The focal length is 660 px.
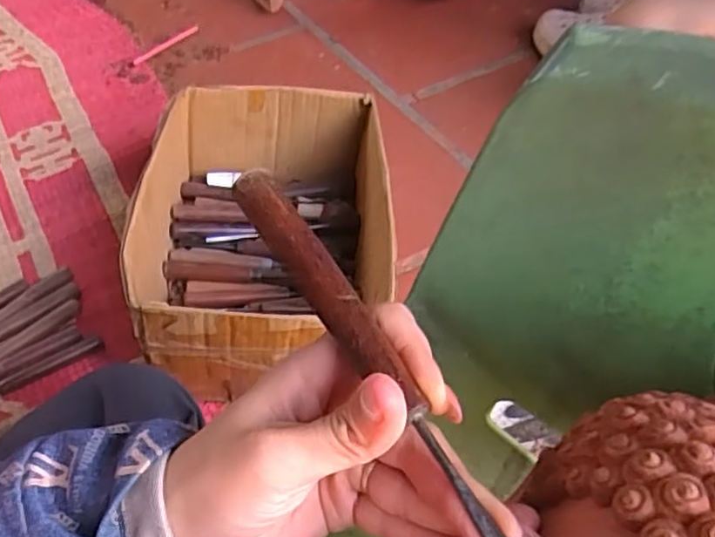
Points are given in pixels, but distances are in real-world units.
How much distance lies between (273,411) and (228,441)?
0.020m

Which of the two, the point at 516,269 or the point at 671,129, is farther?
the point at 516,269

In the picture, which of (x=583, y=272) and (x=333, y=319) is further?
(x=583, y=272)

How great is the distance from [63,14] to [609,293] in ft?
3.608

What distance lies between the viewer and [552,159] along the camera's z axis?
0.880 ft

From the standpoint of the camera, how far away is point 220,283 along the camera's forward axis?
2.364 feet

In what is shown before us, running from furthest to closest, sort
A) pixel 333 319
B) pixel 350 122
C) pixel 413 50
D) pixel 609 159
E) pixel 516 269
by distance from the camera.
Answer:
pixel 413 50 > pixel 350 122 > pixel 516 269 > pixel 609 159 > pixel 333 319

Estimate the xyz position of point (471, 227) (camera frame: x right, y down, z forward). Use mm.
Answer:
(45, -16, 298)

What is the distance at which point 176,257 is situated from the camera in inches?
29.04

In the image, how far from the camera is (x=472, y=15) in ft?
3.887

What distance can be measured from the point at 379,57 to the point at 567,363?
996 millimetres

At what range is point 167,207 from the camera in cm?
73.9

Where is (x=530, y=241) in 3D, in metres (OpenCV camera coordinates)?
(0.067, -0.009, 0.288)

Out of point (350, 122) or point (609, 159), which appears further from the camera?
point (350, 122)

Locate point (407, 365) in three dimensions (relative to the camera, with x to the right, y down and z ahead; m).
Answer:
(0.015, 0.032, 0.220)

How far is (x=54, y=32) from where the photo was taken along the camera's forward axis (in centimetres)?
106.1

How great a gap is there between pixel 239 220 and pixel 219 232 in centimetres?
2.7

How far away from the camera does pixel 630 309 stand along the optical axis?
0.911 ft

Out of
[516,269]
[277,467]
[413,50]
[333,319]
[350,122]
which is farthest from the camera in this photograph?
[413,50]

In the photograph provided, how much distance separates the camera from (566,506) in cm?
20.8

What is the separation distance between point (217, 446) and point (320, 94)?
2.000 feet

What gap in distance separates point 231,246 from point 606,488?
604 mm

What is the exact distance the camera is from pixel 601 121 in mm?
256
